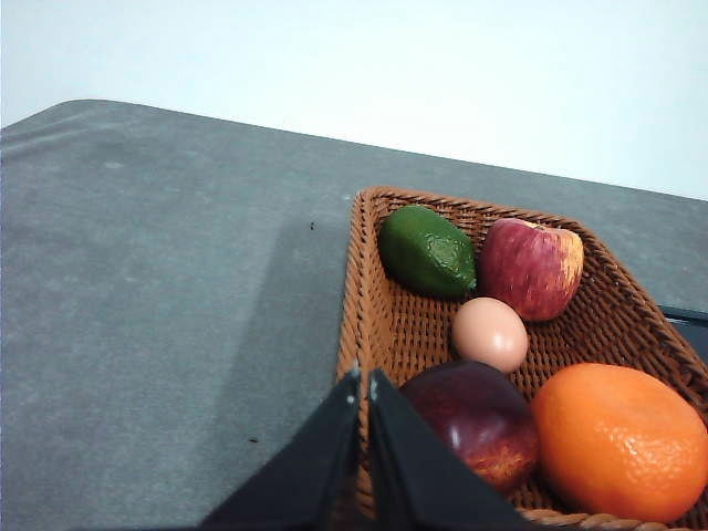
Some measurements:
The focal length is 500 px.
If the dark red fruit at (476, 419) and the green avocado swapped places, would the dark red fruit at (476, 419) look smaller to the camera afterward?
Yes

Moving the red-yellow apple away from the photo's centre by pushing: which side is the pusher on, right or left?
Left

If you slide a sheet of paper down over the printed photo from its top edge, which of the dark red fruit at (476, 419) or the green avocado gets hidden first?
The green avocado

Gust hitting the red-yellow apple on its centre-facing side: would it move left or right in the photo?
Right

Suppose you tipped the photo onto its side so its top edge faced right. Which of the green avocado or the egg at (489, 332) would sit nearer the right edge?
The green avocado

